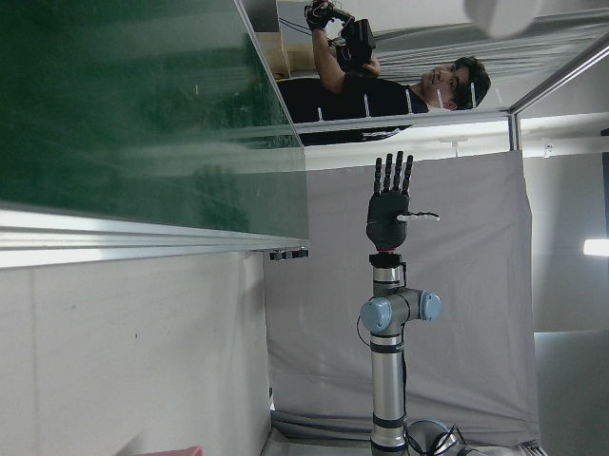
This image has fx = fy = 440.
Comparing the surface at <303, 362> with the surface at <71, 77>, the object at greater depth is the surface at <303, 362>.
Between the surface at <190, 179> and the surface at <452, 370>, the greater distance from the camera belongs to the surface at <452, 370>.
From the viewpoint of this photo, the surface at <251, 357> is 4.4 feet away.
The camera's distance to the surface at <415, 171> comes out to 5.1 feet.
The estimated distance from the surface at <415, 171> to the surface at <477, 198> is 0.8 feet.
